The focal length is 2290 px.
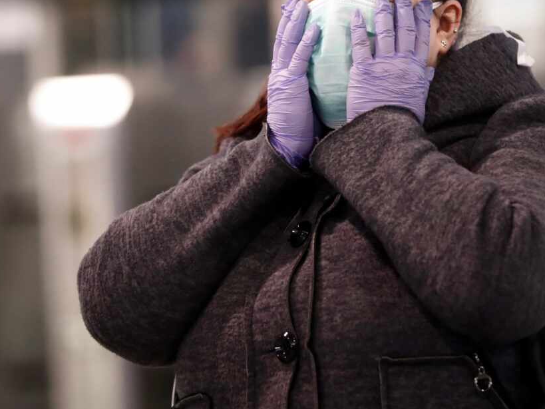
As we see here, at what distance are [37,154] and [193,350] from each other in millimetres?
7789

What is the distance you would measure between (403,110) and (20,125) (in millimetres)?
8399

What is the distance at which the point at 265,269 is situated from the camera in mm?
2973

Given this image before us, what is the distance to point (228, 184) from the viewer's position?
3.00 m

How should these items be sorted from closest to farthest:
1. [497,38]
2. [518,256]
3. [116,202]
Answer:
[518,256], [497,38], [116,202]

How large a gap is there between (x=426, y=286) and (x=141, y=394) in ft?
24.5

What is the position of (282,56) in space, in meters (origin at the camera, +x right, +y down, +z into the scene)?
(0.01, -0.19, 2.96)

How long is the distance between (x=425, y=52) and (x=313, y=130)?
0.57 ft

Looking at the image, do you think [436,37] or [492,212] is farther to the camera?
[436,37]

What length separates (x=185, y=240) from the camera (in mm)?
2978

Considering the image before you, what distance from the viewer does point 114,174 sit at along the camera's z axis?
9.71 m

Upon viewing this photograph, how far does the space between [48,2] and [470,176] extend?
11460 millimetres

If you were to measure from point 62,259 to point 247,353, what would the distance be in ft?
22.9

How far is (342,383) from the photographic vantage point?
2.76m

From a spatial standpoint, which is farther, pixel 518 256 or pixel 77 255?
pixel 77 255

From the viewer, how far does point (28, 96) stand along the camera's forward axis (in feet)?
37.2

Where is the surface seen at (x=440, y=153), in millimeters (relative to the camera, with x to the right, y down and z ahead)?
(198, -60, 2700)

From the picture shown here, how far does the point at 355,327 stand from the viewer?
9.04ft

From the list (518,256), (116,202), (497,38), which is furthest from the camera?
(116,202)

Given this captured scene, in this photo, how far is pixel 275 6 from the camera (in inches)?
454

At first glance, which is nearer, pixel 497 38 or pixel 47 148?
pixel 497 38

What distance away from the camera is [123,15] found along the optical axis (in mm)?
11937

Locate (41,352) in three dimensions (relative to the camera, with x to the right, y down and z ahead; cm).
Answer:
(-112, 72, 1112)
